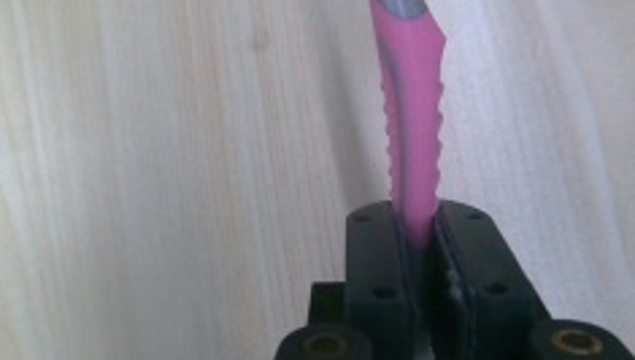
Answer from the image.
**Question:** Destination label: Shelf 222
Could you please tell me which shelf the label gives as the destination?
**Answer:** Shelf 222

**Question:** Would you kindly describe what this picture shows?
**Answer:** A black gripper holds a pink handle with ridged edges and a grey part at the top, above a pale wood-grain surface.

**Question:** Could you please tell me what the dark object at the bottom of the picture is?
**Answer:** A gripper's two jaws

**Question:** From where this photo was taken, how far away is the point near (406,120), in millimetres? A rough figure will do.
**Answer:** 96 mm.

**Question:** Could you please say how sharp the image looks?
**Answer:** Rather soft and slightly blurry

